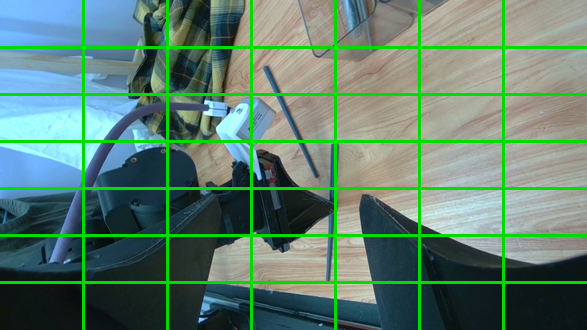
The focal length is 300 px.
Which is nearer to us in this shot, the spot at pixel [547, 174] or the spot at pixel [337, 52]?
The spot at pixel [547, 174].
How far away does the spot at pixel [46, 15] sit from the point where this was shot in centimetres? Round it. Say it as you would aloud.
Sixty-nine centimetres.
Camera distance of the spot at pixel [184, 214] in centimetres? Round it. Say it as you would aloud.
Eleven centimetres.
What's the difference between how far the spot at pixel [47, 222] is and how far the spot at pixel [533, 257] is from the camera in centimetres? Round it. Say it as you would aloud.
Thirty-eight centimetres.
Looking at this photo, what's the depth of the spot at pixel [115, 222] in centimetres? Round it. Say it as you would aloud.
Twenty centimetres.
